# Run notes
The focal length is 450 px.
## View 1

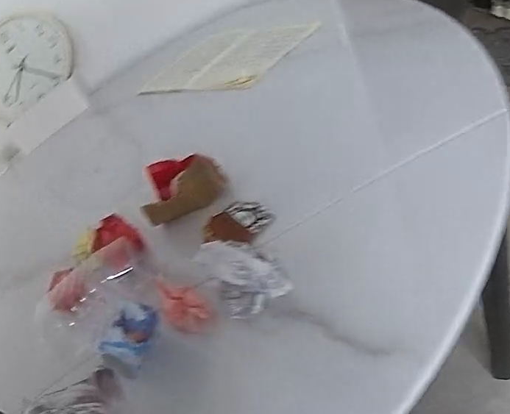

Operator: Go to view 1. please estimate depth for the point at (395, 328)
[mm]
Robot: 296 millimetres
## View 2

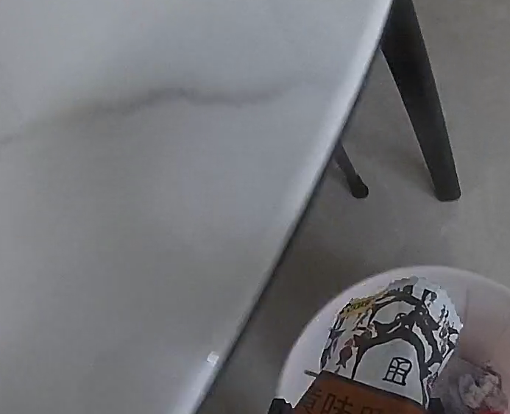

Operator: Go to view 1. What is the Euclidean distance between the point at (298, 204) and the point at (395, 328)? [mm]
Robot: 168 millimetres
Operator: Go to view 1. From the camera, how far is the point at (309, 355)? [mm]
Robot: 310 millimetres
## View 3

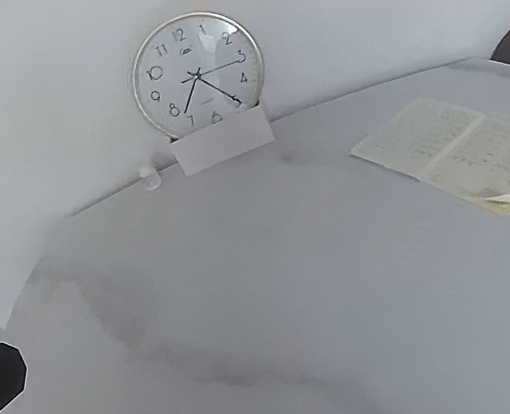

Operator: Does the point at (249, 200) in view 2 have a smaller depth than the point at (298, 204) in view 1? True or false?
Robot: true
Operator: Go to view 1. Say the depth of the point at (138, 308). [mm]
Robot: 348 millimetres
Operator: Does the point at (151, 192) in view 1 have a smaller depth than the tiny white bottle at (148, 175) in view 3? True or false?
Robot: true
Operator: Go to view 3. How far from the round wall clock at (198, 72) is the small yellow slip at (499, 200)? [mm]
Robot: 588 millimetres
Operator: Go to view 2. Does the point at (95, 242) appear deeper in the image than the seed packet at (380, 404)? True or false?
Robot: true
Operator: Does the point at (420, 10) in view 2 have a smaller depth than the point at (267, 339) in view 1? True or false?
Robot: false
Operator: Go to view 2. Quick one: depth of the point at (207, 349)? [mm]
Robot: 171 millimetres
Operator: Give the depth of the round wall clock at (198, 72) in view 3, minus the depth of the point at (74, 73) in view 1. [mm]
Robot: -131 millimetres
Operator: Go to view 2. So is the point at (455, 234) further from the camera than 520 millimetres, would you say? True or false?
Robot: true
